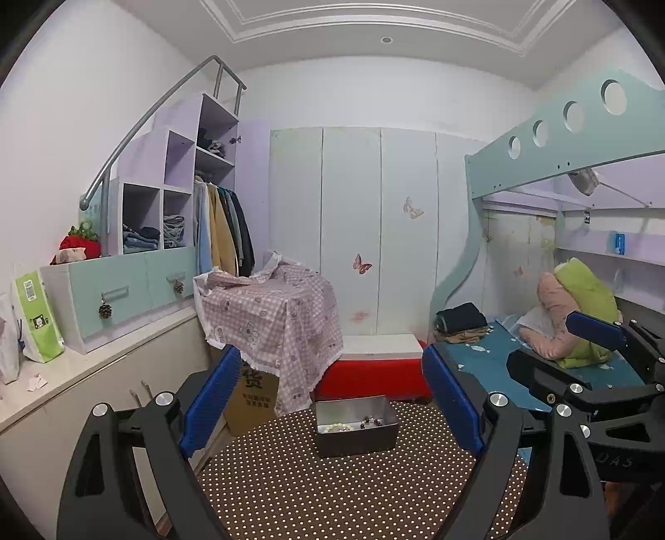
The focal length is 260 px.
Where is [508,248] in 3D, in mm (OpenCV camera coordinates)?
(1323, -224, 1601)

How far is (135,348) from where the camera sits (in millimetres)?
662

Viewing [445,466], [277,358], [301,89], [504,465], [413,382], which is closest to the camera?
[504,465]

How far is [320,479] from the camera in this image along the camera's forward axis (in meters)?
0.327

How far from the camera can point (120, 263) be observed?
69.1 centimetres

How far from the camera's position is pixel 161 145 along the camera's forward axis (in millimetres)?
871

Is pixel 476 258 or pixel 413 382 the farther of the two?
pixel 476 258

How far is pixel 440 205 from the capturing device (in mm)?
1618

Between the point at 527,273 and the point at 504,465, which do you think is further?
the point at 527,273

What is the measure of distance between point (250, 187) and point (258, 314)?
1.008 m

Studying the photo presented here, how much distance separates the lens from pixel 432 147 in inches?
61.33

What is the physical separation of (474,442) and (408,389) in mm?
1606

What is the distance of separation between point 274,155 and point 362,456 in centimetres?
180.5

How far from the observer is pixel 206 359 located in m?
1.097

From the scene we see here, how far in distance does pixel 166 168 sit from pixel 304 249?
3.450ft

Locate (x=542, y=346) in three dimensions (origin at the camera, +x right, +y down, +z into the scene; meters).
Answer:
(1.232, 0.403, 1.103)

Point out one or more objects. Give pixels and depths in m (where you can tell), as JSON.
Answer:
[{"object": "red bench", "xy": [374, 374], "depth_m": 1.464}, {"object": "white bead bracelet", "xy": [339, 427]}, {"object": "dark bead bracelet", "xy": [374, 421]}, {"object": "round brown polka-dot table", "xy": [333, 490], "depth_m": 0.302}, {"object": "cardboard box", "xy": [252, 399], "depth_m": 1.139}]

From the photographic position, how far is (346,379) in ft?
4.858
